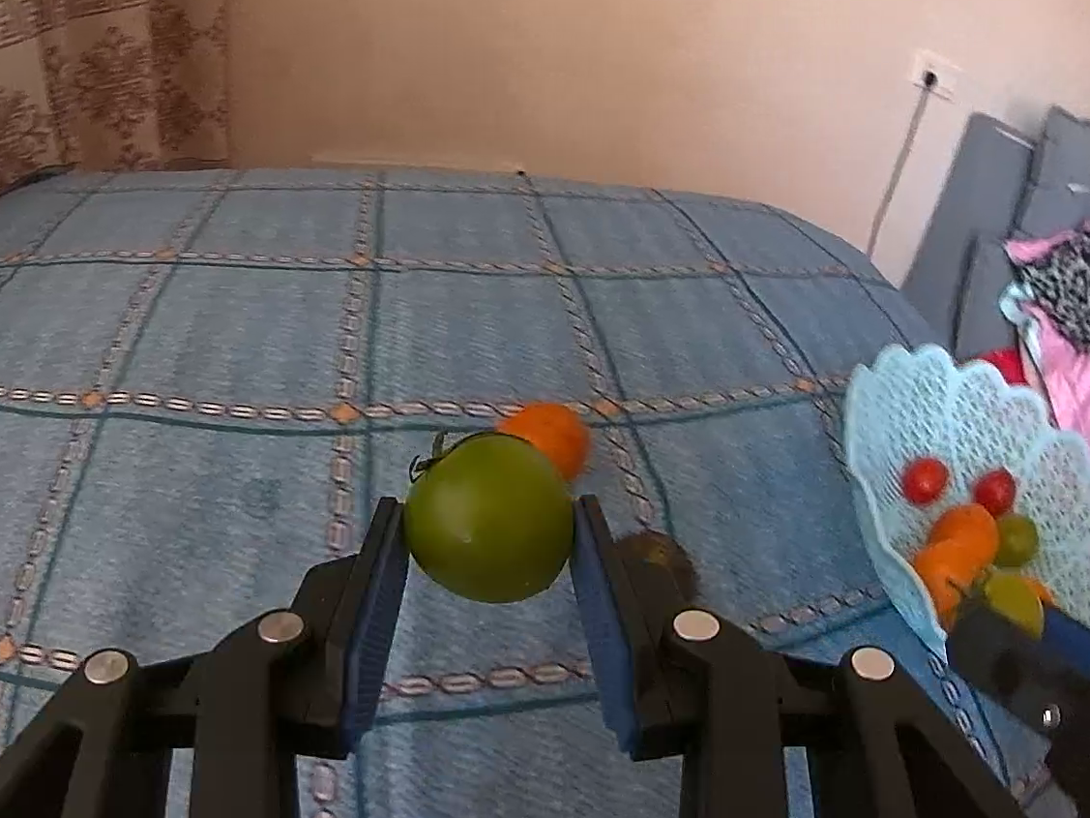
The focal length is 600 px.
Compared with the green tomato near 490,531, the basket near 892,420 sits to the right in the photo.
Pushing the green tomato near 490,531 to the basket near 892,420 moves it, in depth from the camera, farther
